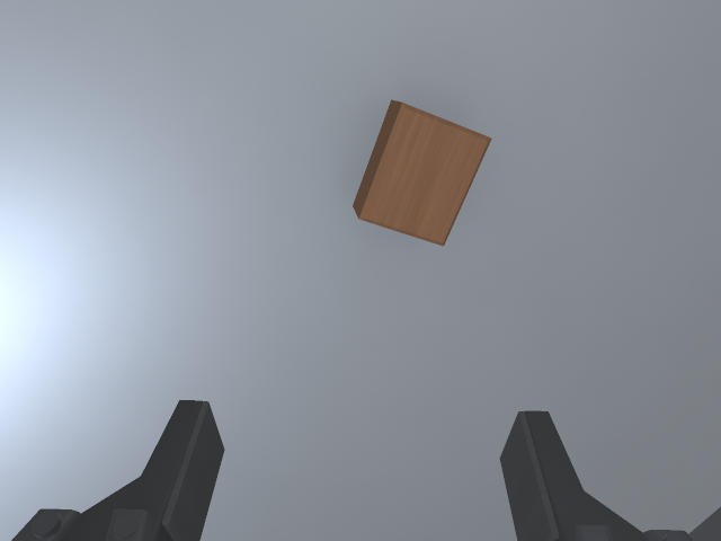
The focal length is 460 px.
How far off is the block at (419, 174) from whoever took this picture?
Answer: 5.5 inches.
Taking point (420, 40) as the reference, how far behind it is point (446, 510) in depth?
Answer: 3.2 inches.
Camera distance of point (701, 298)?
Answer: 7.7 inches.
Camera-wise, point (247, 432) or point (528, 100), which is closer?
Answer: Point (528, 100).
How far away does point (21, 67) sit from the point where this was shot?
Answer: 5.1 inches.
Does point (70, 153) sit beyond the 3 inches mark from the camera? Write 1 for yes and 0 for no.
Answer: 1
